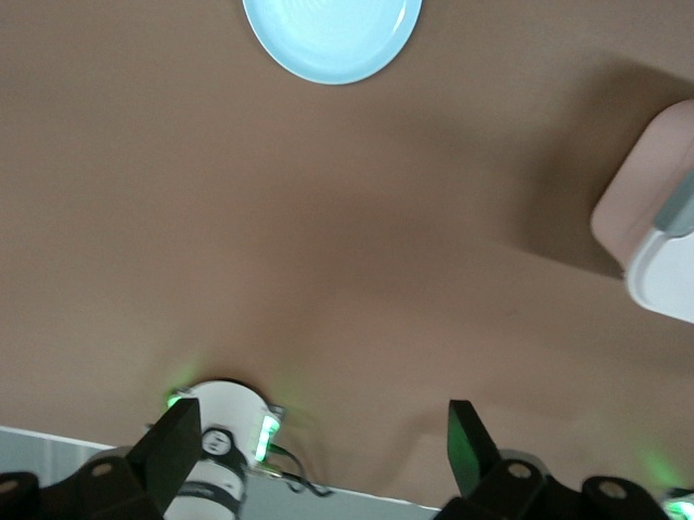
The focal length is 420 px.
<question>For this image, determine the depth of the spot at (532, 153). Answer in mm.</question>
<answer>Looks like 528 mm.</answer>
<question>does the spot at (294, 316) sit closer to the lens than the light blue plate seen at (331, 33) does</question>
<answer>no</answer>
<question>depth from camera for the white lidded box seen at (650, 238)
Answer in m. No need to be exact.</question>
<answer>About 0.43 m from the camera.</answer>
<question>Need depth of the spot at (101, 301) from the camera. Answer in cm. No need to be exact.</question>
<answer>Depth: 62 cm.</answer>
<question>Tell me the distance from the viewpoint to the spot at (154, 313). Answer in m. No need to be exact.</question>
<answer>That's 0.64 m.</answer>
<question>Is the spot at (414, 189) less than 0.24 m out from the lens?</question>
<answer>no</answer>
